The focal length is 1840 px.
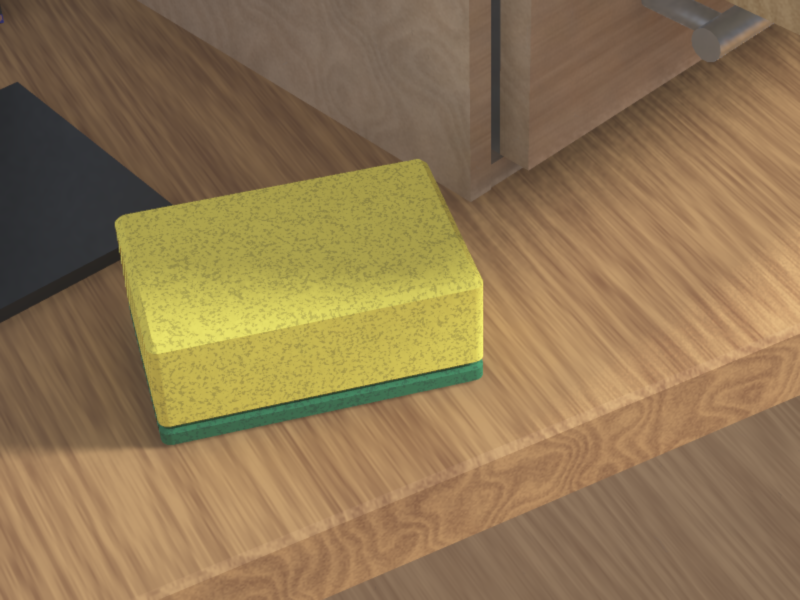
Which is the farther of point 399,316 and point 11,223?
point 11,223

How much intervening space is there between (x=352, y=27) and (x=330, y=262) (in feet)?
0.351

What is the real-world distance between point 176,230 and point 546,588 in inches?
40.85

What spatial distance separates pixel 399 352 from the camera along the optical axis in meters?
0.490

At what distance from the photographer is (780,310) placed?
0.523m

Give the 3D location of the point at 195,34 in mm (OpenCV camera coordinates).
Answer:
(-71, -92, 639)

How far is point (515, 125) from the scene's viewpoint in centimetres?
55.2

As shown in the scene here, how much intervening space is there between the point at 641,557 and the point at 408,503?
106.4 centimetres

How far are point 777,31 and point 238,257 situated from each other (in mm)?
235

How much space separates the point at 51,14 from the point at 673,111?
8.81 inches

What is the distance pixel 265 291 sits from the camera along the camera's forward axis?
0.481m

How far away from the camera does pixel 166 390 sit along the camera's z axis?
1.563ft

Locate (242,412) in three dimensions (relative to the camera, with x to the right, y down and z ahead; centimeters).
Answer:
(-4.2, 3.0, 49.1)

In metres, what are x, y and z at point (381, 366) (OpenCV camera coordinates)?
(-0.005, 0.018, 0.492)

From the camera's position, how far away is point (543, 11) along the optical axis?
1.723 feet

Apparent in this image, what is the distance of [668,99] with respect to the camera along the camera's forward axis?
0.602 m

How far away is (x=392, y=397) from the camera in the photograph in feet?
1.641

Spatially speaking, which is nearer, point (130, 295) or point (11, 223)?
point (130, 295)

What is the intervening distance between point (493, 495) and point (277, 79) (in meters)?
0.186

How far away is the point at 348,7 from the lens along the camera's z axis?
56.3cm

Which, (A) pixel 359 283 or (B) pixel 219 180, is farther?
(B) pixel 219 180
